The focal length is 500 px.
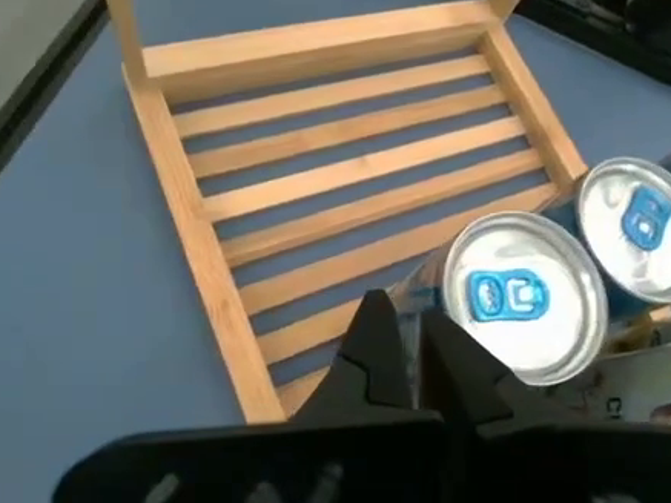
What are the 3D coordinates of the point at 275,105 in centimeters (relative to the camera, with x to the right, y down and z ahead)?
(-3.5, -8.7, 29.6)

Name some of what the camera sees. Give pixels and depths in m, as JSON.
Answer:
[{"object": "blue-topped cans", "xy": [521, 299], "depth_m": 0.136}]

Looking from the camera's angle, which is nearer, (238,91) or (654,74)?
(238,91)

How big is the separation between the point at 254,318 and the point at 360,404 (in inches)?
7.86

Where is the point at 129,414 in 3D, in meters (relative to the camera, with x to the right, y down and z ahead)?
(-0.093, 0.074, 0.232)

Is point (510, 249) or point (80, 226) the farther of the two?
point (80, 226)

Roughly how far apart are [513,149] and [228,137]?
182mm

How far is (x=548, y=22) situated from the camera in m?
0.369

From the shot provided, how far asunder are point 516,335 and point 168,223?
0.194 m

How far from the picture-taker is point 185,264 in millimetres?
260

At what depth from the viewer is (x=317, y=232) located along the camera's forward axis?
0.275 metres

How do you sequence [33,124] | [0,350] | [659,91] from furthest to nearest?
[659,91] → [33,124] → [0,350]

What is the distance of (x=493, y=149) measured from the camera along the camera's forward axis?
1.040ft

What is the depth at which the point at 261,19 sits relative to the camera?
32.1 centimetres

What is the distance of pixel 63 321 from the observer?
241mm

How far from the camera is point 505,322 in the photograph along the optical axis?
0.133 m

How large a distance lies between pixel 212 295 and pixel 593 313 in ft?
0.545

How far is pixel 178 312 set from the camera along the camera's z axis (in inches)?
9.91
